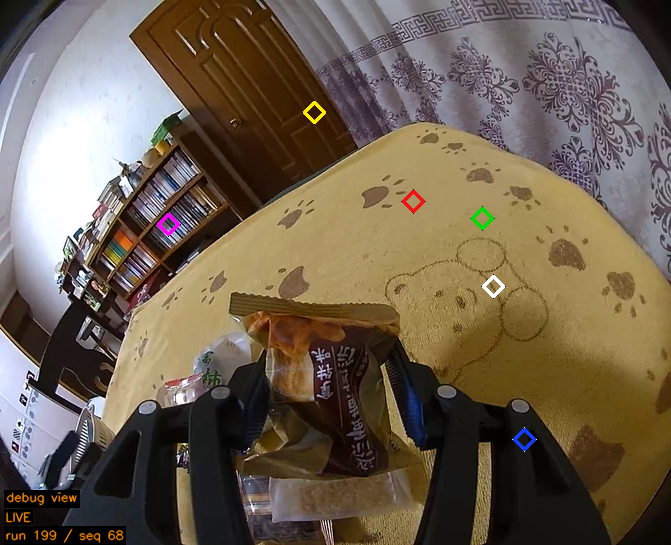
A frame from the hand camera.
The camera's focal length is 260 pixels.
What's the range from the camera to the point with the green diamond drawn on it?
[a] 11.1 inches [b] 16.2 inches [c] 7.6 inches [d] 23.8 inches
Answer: [c] 7.6 inches
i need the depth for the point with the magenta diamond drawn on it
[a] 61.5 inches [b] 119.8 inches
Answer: [a] 61.5 inches
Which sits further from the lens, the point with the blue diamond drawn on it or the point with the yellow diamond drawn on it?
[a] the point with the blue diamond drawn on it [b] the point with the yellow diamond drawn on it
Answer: [b] the point with the yellow diamond drawn on it
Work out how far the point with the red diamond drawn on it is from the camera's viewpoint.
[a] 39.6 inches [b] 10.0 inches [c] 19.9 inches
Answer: [b] 10.0 inches
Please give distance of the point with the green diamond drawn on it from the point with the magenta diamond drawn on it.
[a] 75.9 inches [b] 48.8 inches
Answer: [a] 75.9 inches
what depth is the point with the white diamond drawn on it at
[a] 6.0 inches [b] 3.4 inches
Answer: [a] 6.0 inches
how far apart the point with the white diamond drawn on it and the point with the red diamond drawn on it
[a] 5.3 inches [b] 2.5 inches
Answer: [a] 5.3 inches
